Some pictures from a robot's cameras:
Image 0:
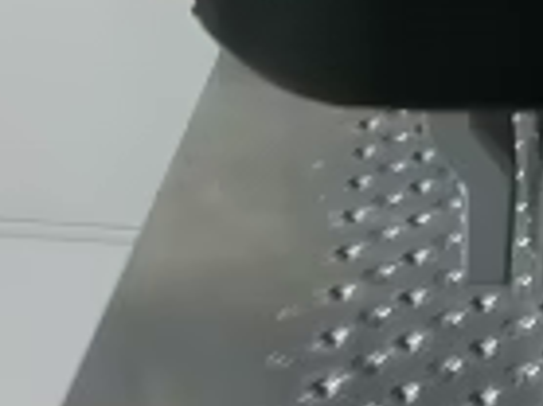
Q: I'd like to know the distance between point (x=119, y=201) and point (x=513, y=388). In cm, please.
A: 124.7
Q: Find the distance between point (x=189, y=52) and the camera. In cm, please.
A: 139.5
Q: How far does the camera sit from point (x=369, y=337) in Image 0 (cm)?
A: 31.6
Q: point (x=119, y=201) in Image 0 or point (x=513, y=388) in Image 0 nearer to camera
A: point (x=513, y=388) in Image 0
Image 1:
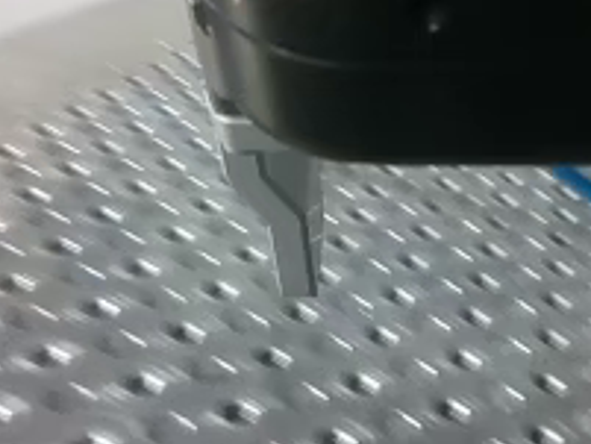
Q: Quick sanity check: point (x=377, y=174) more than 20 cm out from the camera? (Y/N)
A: Y
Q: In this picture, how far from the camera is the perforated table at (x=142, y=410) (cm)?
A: 17.6
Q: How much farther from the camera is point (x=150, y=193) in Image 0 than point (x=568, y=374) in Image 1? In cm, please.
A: 130.3
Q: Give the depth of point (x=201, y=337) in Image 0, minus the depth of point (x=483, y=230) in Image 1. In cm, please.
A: 5.0
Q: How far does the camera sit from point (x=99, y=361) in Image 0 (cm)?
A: 31.1
